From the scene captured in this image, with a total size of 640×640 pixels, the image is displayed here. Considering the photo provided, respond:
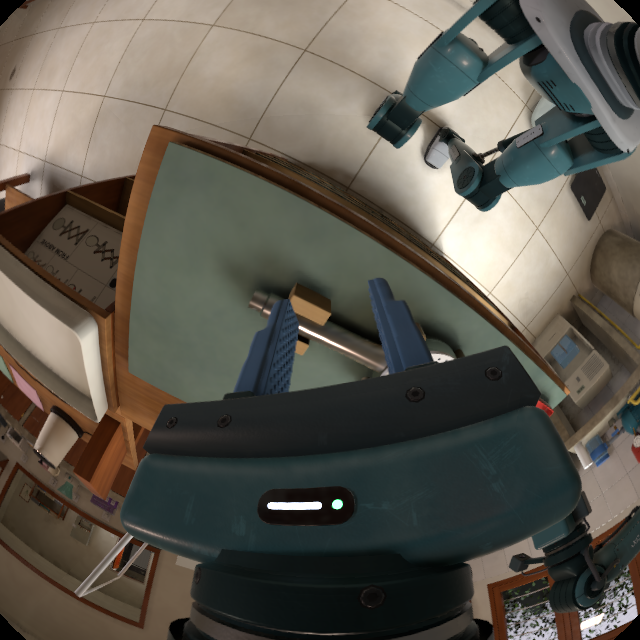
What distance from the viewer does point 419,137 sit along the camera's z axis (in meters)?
0.835

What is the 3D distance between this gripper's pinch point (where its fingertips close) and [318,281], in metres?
0.109

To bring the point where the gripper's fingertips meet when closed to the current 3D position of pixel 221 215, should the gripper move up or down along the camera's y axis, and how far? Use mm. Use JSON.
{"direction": "up", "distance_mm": 89}

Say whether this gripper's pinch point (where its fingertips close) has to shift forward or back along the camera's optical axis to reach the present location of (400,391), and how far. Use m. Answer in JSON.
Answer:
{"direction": "back", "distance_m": 0.093}

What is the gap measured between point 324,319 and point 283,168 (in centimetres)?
34.4

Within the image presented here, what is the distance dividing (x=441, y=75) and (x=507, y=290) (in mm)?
1261

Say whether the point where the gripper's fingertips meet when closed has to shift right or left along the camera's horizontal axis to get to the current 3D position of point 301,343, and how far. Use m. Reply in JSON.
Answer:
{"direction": "left", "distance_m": 0.026}

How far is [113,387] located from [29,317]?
242 mm

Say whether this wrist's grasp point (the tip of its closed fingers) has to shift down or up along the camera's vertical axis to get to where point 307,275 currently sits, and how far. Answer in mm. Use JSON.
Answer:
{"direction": "up", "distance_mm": 34}

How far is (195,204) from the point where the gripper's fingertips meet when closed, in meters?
0.174

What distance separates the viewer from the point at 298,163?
922 mm

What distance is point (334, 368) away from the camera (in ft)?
1.046

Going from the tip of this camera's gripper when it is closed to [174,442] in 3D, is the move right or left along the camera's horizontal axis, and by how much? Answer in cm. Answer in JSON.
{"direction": "left", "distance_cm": 4.9}

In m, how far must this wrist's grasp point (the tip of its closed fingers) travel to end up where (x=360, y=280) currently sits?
0.113

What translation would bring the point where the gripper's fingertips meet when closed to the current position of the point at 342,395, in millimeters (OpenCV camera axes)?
(-1, 28, -89)

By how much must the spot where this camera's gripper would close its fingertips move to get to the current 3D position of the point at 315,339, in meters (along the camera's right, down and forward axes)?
(-0.012, 0.029, 0.110)

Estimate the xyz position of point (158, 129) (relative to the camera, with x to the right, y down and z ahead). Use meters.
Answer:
(-0.165, -0.194, 0.181)

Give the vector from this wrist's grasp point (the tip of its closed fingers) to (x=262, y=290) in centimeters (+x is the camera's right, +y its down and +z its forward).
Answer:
(-6.6, -2.1, 11.2)

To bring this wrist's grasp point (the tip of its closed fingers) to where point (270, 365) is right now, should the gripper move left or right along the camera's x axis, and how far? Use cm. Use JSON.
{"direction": "left", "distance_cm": 2.7}

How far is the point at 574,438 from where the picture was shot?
0.825 meters
